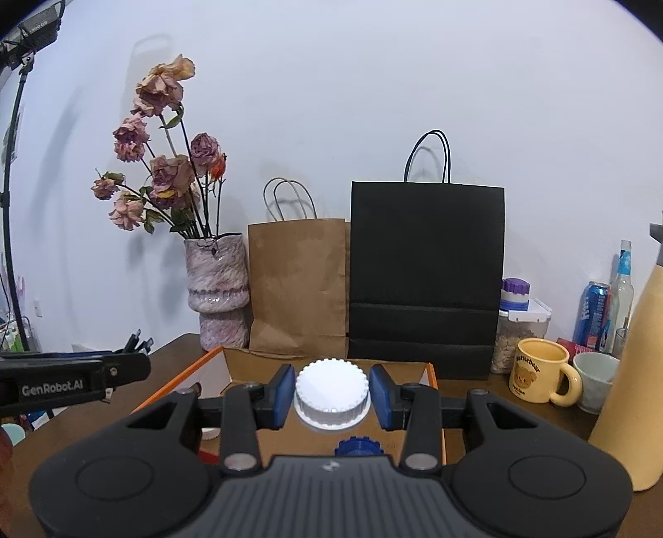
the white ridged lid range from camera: 13.1 cm
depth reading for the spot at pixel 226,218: 64.7 cm
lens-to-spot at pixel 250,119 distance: 57.5 cm
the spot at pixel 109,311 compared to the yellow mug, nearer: the yellow mug
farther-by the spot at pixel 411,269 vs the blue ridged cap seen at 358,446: 15.8 cm
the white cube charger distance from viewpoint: not found
